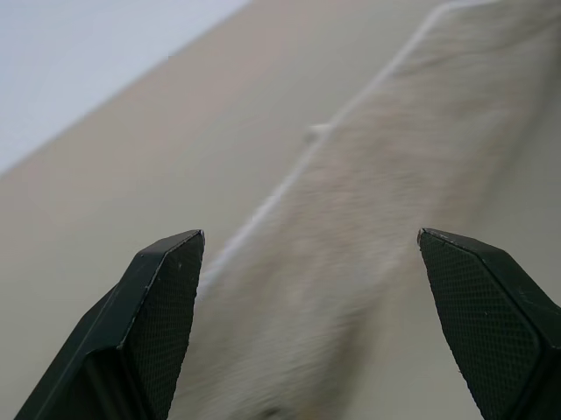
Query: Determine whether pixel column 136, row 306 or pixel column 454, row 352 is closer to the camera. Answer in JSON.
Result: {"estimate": "pixel column 136, row 306"}
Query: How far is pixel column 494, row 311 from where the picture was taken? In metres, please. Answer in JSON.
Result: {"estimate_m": 0.068}
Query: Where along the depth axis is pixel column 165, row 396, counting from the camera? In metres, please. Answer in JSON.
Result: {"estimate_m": 0.068}
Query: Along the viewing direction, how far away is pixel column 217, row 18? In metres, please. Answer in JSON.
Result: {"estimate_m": 0.545}
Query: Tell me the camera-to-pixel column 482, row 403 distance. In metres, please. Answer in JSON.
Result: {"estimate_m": 0.072}
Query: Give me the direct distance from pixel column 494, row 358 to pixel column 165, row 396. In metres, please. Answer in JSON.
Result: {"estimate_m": 0.066}
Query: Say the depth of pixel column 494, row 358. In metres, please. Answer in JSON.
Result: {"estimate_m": 0.068}
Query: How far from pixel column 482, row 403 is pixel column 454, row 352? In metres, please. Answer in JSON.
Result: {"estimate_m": 0.014}
